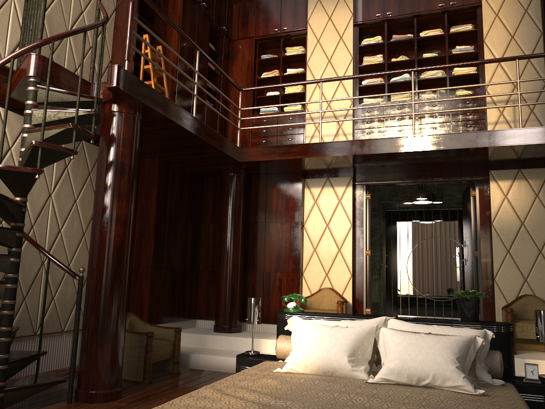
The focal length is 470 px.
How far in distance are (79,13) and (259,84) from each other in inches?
104

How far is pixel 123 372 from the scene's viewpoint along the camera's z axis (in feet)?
13.2

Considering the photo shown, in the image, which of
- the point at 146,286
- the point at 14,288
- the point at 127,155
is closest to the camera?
the point at 14,288

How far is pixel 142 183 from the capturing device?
5.28 m

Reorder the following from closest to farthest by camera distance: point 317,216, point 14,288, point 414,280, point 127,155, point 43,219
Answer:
point 14,288
point 127,155
point 43,219
point 317,216
point 414,280

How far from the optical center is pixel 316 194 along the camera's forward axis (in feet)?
18.9

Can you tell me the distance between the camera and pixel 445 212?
7057 millimetres

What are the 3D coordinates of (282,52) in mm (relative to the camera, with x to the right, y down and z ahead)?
(133, -2047, 6381)

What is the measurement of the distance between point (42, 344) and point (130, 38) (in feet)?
8.62

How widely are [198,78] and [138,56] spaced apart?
767mm

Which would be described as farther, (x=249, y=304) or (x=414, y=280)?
(x=414, y=280)

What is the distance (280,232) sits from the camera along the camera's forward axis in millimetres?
5747

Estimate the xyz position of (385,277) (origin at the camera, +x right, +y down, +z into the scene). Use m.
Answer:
(1.72, 1.11, 7.20)

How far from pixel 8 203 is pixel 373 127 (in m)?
4.13

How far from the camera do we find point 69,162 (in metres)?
4.33

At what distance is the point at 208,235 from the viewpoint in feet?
19.9

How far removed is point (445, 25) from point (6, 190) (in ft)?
16.6

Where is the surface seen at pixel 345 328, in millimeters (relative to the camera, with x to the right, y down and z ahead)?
(403, 684, 2596)

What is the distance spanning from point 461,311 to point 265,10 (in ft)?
16.3

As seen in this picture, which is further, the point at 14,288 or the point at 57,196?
the point at 57,196

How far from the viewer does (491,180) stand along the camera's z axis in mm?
5133

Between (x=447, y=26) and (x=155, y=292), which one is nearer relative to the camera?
(x=155, y=292)

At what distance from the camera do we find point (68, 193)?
430 cm
